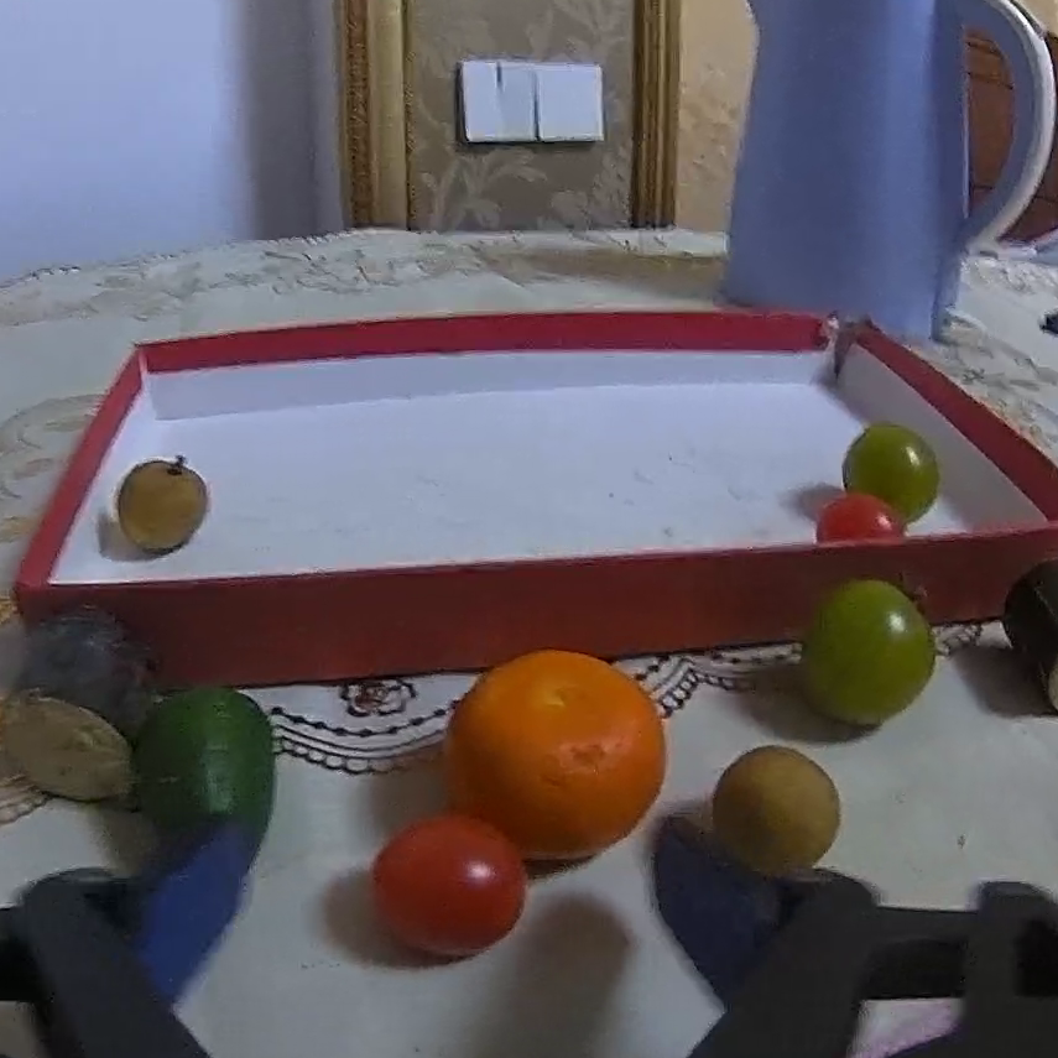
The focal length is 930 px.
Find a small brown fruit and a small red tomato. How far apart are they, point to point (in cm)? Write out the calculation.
Small brown fruit: pixel (162, 496), depth ≈ 26.0 cm
Small red tomato: pixel (451, 876), depth ≈ 15.1 cm
Gap across the image ≈ 11.5 cm
Depth gap = 26.0 - 15.1 = 10.9 cm
Distance = sqrt(gap across the image^2 + depth gap^2) = sqrt(11.5^2 + 10.9^2) = 15.8 cm
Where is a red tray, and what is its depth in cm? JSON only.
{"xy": [437, 491], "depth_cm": 30.1}
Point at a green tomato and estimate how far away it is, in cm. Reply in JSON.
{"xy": [870, 653], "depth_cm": 19.5}
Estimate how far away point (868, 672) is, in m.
0.195
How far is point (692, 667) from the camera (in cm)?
22.8
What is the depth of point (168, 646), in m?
0.207
